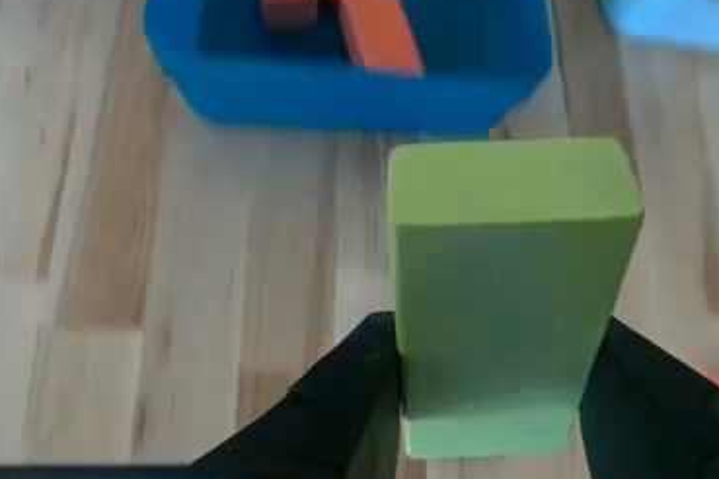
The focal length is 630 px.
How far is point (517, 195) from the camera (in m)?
0.075
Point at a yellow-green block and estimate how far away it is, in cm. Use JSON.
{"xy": [515, 213], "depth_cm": 7.4}
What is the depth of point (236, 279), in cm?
30.6
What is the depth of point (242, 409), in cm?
28.8
